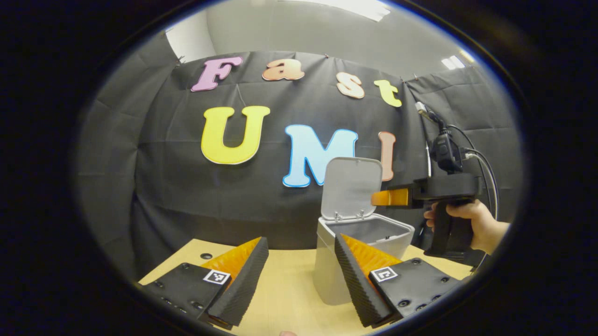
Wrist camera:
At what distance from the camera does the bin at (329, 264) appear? 30.5 centimeters
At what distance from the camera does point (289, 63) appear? 76.3 centimeters
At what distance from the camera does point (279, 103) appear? 72.5 centimeters
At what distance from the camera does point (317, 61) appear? 78.6 centimeters
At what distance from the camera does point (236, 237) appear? 66.4 centimeters
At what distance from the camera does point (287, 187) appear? 71.1 centimeters
